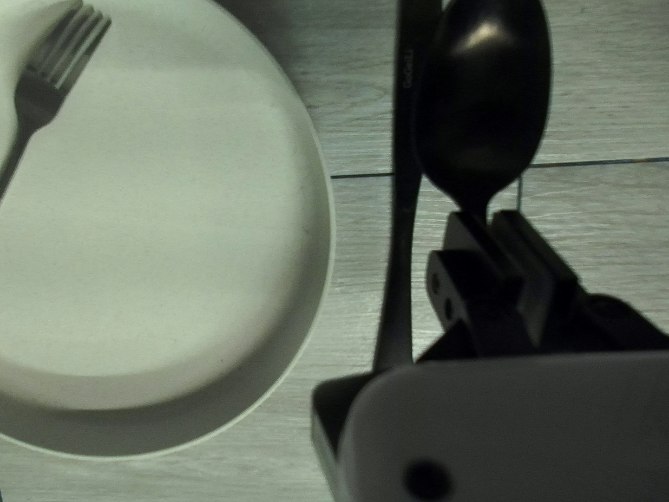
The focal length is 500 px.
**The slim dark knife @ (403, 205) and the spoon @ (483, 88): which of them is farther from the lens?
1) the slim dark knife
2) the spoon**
1

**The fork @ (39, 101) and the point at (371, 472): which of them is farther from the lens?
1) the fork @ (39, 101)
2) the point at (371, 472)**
1

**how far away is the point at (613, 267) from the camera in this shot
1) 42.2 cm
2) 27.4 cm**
2

